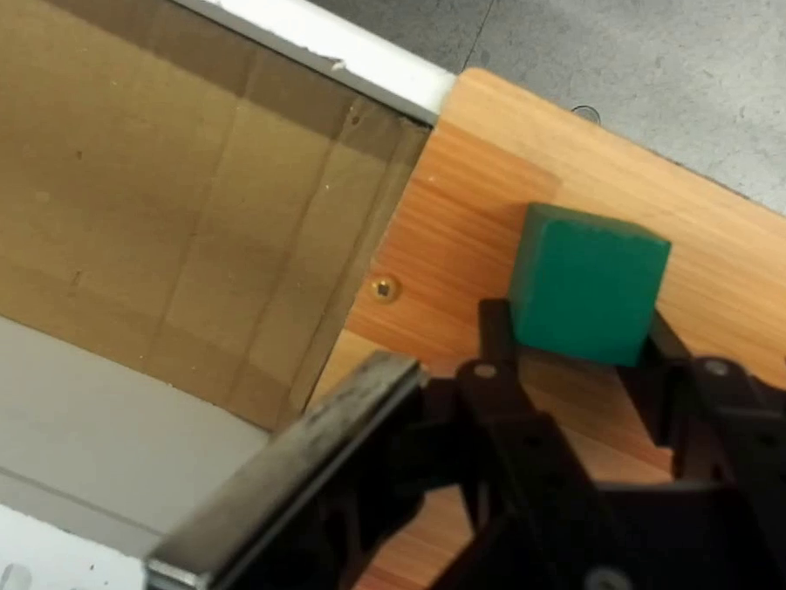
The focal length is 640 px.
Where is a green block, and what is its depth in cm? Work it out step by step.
Position in the image: (590, 284)
Edge pixels: (567, 356), (602, 218)
Size in the image = sqrt((602 - 567)^2 + (356 - 218)^2) = 142 px
Actual size ≈ 3.3 cm
Depth = focal length * actual size / size in the image = 640 * 3.3 / 142 = 14.9 cm
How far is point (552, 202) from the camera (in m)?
0.168
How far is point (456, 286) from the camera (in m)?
0.169
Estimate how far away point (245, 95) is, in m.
0.244
